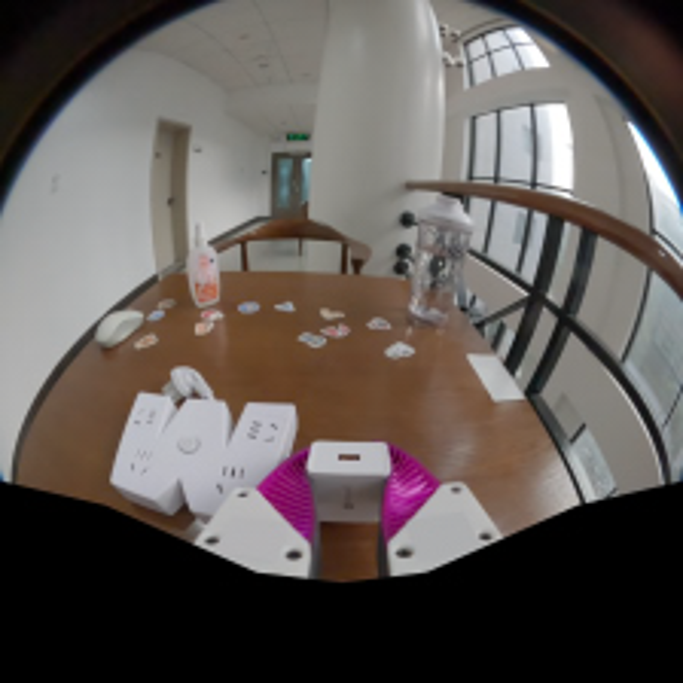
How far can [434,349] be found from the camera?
0.370 metres

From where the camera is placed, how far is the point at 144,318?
1.268ft

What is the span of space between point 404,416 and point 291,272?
0.449m

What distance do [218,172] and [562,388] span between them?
5.716m

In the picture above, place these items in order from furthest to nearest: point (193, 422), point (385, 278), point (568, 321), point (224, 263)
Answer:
point (224, 263), point (385, 278), point (568, 321), point (193, 422)

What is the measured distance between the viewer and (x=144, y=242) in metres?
2.120

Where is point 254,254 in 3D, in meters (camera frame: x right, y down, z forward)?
(-1.276, -1.256, 3.614)

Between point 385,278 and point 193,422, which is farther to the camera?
point 385,278

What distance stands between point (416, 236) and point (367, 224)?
28.2cm

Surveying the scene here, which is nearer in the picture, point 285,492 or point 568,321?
point 285,492

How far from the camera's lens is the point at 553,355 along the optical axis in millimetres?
384

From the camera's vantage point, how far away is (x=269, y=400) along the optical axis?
263 millimetres

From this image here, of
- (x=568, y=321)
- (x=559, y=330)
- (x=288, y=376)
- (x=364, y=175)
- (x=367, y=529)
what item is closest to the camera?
(x=367, y=529)

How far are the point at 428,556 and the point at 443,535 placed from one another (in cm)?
1.1

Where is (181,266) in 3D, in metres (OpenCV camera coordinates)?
(-2.130, -0.980, 2.977)

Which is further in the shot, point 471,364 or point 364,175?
point 364,175

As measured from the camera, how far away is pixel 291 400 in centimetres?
26.6

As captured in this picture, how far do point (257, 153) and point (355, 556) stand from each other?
740.5 centimetres

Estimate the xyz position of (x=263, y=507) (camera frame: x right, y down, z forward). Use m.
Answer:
(-0.030, 0.064, 0.084)

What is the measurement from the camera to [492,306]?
328.3 centimetres

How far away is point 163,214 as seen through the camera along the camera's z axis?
8.392ft

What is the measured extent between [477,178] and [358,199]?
215.59 inches

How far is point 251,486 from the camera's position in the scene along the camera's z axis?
0.151 metres
